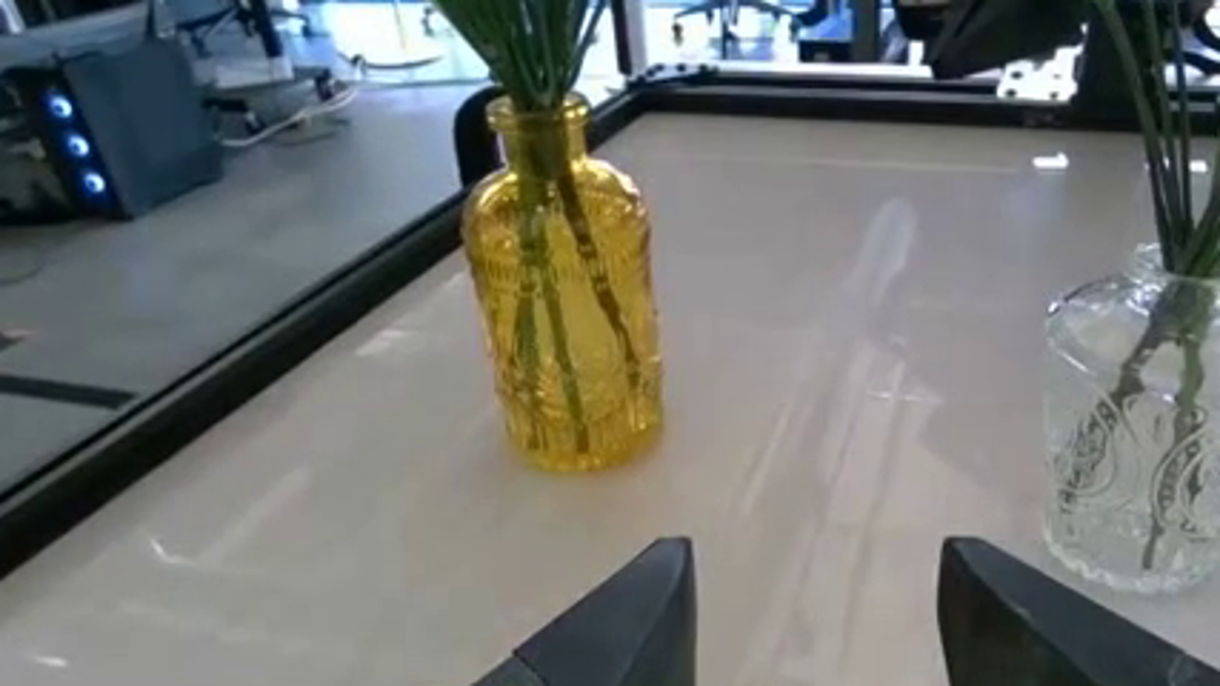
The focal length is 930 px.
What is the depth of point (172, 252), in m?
2.71
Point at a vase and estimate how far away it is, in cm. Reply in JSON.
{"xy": [555, 215], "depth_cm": 30.6}
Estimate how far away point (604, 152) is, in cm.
68.4
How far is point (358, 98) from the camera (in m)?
4.11
